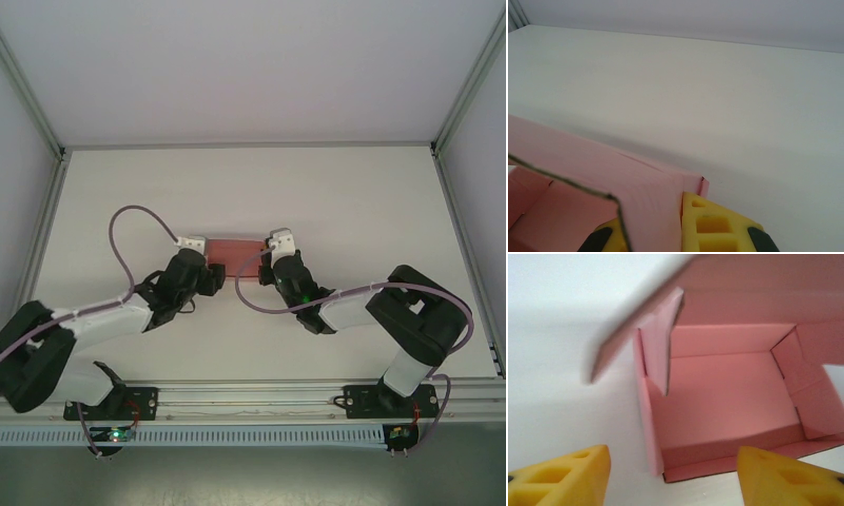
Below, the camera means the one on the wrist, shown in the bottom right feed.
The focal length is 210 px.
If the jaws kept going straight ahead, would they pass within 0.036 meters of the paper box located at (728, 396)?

No

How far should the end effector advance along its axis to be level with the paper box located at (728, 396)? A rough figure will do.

Approx. 0.10 meters

